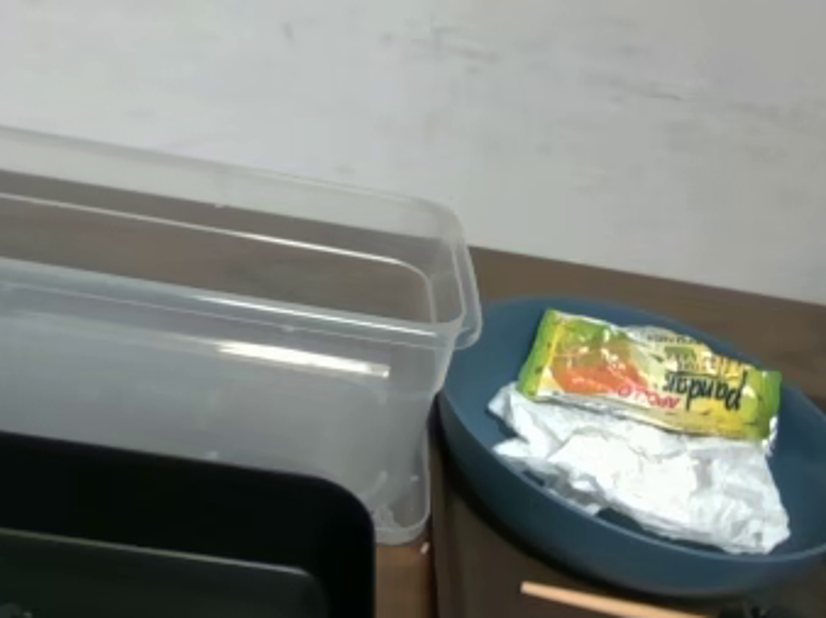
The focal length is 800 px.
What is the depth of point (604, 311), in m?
0.47
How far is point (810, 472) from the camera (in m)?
0.39
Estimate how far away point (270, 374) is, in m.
0.31
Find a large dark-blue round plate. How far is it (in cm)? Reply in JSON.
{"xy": [651, 565], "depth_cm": 30.8}
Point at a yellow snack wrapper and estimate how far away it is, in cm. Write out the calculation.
Position in the image: (641, 372)
Edges: (534, 348), (779, 405)
Apparent size = sqrt((779 - 534)^2 + (405 - 348)^2) = 252 px
Physical size ≈ 13.2 cm
Depth = focal length * physical size / apparent size = 800 * 13.2 / 252 = 41.9 cm
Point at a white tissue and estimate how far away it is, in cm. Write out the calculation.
Position in the image: (690, 482)
Edges: (508, 441), (781, 507)
Apparent size = sqrt((781 - 508)^2 + (507 - 441)^2) = 281 px
Physical size ≈ 12.7 cm
Depth = focal length * physical size / apparent size = 800 * 12.7 / 281 = 36.2 cm
